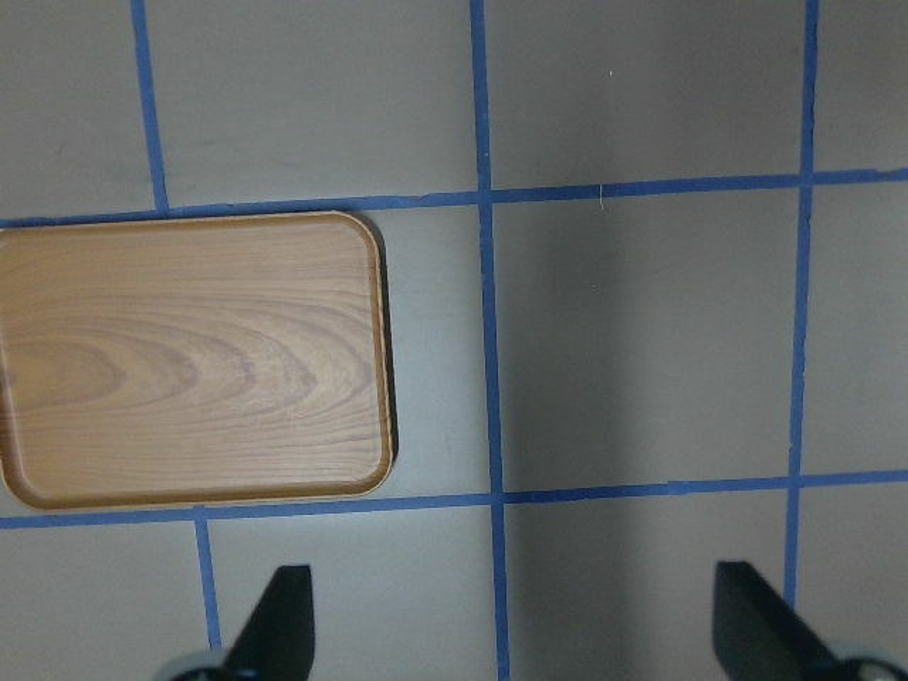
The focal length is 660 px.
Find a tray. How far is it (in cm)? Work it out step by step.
Position in the image: (190, 361)
Endpoints: (186, 221), (200, 501)
Size in pixels = √((200 - 186)² + (501 - 221)²) = 280 px
Real size ≈ 22.4 cm
Depth = focal length × real size / size in pixels = 660 × 22.4 / 280 = 52.8 cm
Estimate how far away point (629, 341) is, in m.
0.514
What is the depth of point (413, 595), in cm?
54.9
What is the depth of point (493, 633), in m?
0.555
